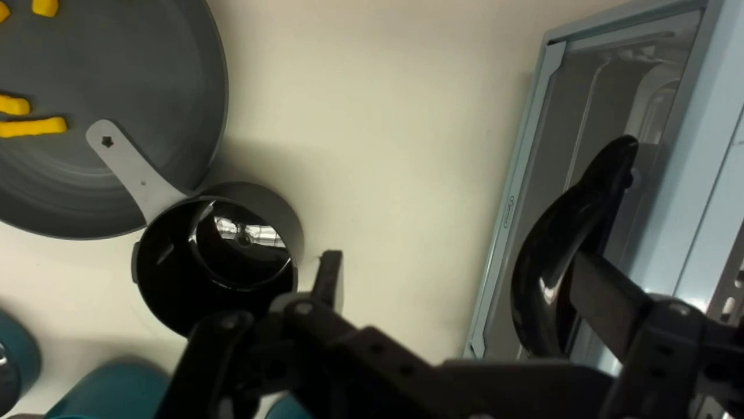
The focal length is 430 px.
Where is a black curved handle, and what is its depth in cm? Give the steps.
Pixel: (572, 227)
Endpoints: (525, 348), (598, 153)
Apparent size = √((598 − 525)² + (348 − 153)²) = 208 px
Physical size ≈ 9.7 cm
Distance from the camera = focal length × physical size / apparent size = 430 × 9.7 / 208 = 20.1 cm
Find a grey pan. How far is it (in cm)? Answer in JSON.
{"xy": [120, 61], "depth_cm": 34.1}
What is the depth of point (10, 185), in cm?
35.8
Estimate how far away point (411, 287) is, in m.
0.407
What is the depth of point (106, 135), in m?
0.289
